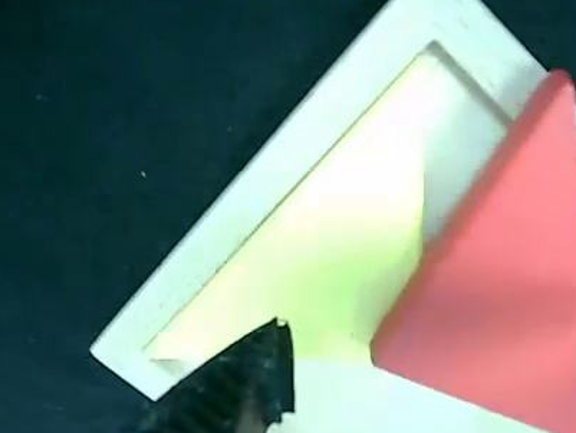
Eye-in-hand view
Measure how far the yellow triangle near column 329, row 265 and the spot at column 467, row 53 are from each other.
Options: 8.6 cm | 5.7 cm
5.7 cm
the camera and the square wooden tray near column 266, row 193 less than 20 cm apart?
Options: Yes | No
Yes
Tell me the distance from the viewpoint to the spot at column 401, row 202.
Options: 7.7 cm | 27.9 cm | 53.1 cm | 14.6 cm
14.6 cm
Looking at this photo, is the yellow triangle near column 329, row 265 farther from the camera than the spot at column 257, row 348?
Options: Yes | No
Yes
